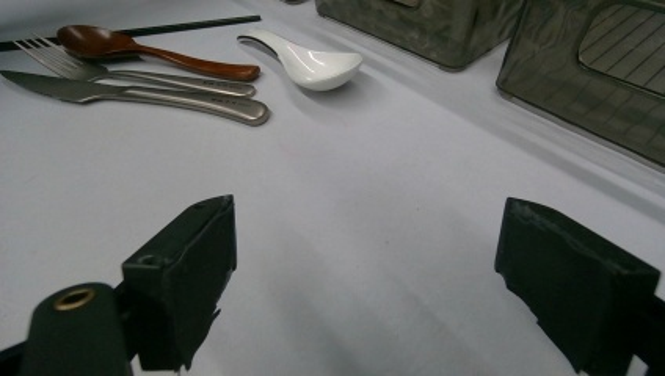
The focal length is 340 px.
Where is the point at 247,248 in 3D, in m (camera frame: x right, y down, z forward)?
(-0.038, 0.027, 0.150)

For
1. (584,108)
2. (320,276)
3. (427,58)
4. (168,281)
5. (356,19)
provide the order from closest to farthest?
1. (168,281)
2. (320,276)
3. (584,108)
4. (427,58)
5. (356,19)

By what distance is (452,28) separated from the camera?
20.5 centimetres

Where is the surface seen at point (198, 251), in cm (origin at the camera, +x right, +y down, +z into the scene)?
(-2.8, 1.3, 7.0)

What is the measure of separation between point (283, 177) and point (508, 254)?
115 mm

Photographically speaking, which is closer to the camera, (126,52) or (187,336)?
(187,336)

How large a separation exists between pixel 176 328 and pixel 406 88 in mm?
193

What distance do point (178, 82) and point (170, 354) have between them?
0.716 ft

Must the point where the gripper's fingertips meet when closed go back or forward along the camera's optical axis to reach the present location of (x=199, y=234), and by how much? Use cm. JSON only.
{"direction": "back", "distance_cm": 4.0}

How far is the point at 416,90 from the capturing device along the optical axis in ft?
0.701

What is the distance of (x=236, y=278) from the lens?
0.142 metres

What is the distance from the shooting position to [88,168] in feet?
0.639

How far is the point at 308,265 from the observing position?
142 millimetres

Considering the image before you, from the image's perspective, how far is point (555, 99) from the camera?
0.177 metres

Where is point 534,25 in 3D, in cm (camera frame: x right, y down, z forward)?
(10.0, -8.0, 16.7)

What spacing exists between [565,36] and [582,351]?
0.151 m

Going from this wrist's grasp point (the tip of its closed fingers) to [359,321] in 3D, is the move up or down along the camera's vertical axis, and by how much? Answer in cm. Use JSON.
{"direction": "down", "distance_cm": 4.3}

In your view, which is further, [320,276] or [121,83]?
[121,83]

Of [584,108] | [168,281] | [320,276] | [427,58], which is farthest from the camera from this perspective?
[427,58]

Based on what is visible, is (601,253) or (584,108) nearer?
(601,253)

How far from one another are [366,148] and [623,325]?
13.6 cm

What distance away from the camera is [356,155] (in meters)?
0.181

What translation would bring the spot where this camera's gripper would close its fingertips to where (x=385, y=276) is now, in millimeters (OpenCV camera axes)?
(12, 29, 23)

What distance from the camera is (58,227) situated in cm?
16.8

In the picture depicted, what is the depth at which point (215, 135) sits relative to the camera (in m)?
0.203

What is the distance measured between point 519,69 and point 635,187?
7.9cm

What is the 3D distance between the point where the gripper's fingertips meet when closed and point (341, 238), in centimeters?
4.0
